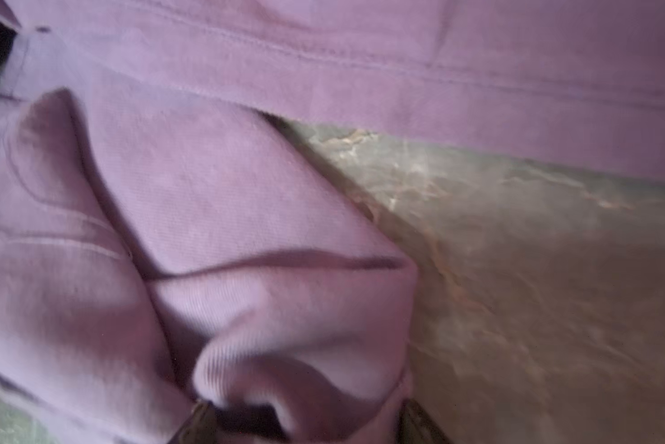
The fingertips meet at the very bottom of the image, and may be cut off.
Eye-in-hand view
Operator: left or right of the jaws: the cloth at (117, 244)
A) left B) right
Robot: A
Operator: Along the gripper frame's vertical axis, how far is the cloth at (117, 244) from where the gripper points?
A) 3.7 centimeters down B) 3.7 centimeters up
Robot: B
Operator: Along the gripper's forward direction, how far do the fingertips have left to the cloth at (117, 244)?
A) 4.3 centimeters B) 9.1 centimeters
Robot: A
